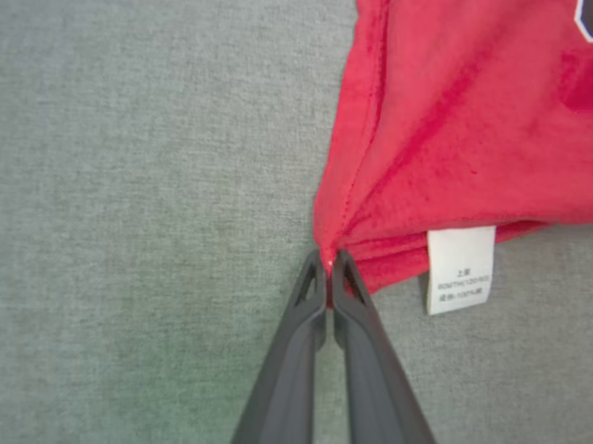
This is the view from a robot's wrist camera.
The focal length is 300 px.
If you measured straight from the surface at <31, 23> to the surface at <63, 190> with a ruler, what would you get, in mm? 72mm.
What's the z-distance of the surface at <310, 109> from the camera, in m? 0.116m.
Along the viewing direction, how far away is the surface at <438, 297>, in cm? 10.7cm.
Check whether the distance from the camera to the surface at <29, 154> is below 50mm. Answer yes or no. No.
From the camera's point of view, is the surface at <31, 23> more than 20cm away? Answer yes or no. No.
